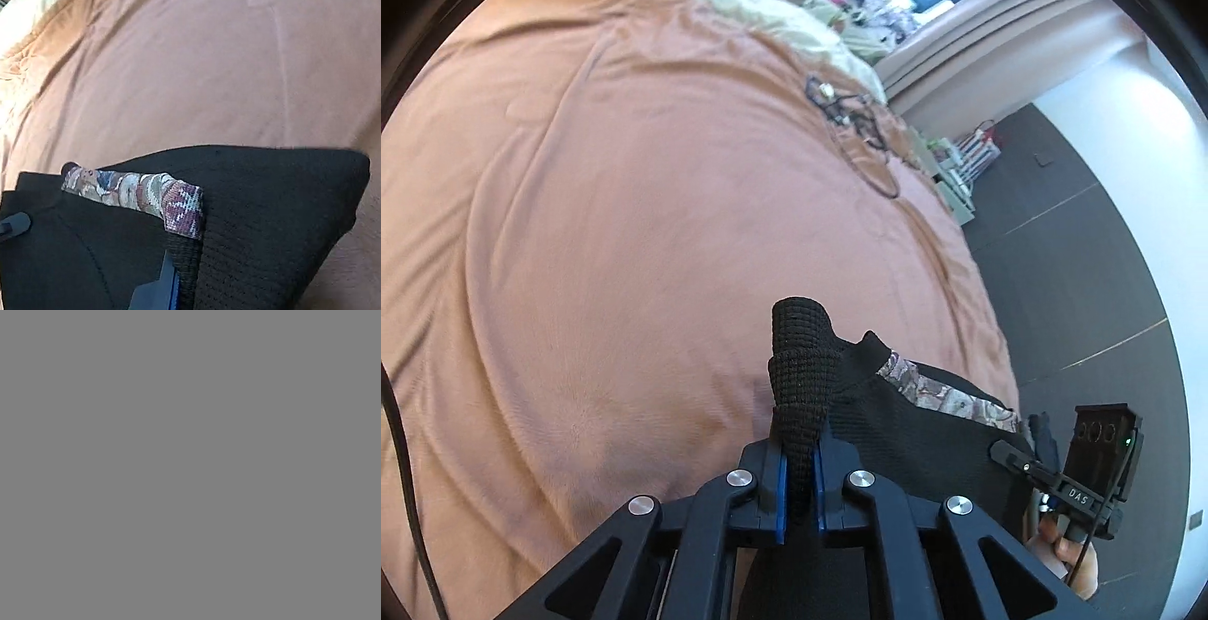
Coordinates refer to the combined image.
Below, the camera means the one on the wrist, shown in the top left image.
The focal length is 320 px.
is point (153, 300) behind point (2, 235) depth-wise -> No
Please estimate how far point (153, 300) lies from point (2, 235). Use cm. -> 23
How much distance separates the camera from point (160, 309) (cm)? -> 9
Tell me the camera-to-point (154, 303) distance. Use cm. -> 9
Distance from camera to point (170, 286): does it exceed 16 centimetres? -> No
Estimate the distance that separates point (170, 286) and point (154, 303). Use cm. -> 1
